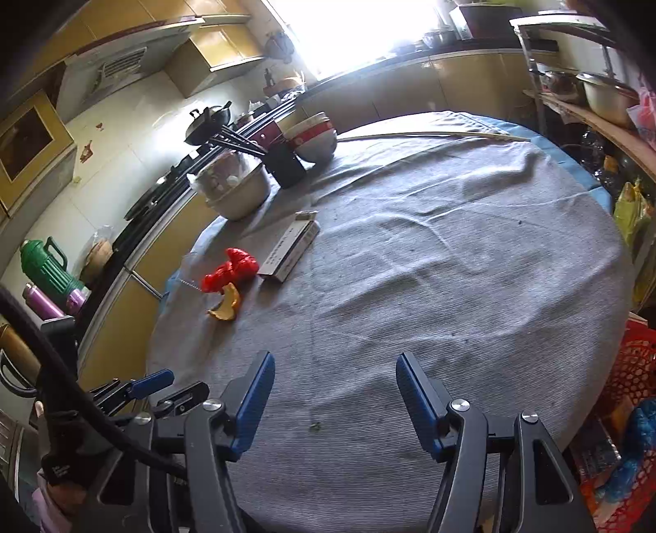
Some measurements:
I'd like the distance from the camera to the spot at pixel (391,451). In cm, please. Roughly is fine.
The depth is 15 centimetres.

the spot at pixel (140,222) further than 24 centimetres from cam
yes

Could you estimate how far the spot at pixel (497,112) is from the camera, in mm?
The camera is 938 millimetres from the spot at pixel (497,112).

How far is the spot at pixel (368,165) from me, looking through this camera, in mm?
Roughly 437 millimetres.

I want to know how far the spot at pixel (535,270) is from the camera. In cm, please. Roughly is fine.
That's 17 centimetres.

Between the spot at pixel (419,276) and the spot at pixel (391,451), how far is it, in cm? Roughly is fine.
Roughly 16 centimetres.

